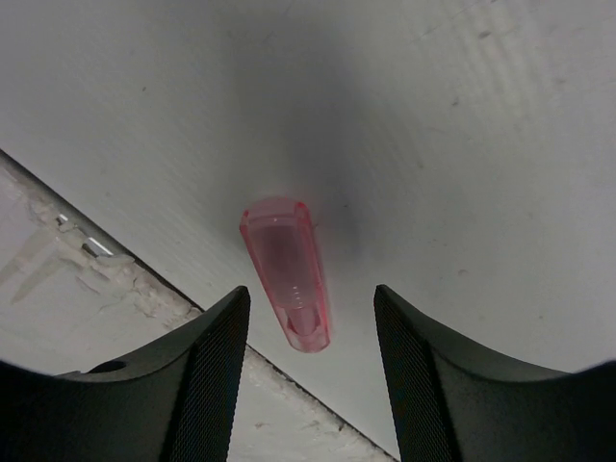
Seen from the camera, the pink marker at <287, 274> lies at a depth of 15.5 cm.
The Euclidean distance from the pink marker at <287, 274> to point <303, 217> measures 2.6 cm.
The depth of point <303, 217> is 14.5 cm.
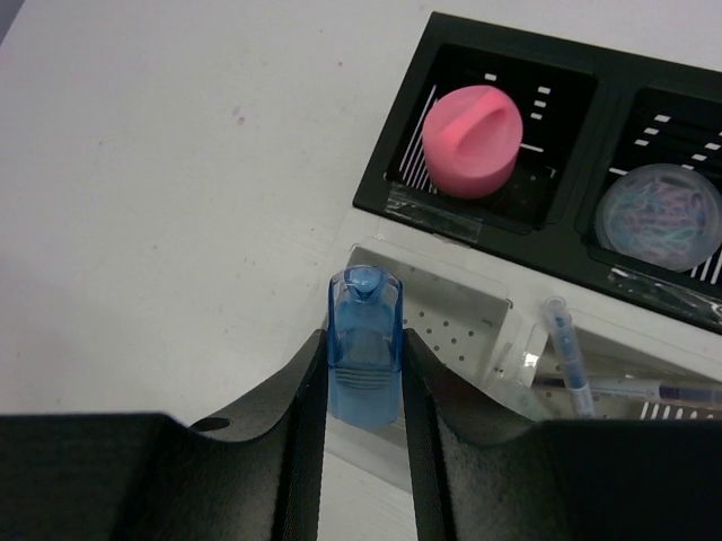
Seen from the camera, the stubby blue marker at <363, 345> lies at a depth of 14.4 cm.
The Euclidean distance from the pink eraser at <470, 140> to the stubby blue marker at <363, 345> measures 9.5 cm.
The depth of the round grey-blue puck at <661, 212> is 23.6 cm.
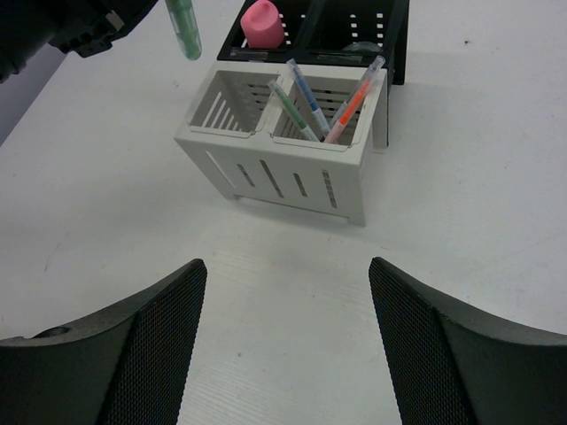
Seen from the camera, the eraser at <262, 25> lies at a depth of 35.6 cm.
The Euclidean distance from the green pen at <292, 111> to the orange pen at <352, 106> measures 5.5 cm.
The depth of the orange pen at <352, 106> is 31.8 cm.
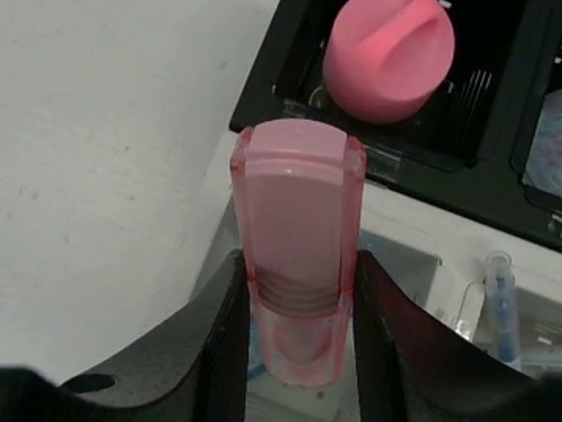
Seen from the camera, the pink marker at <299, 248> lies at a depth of 13.3 cm.
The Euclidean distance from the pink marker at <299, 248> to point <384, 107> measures 8.9 cm.
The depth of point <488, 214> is 21.1 cm.
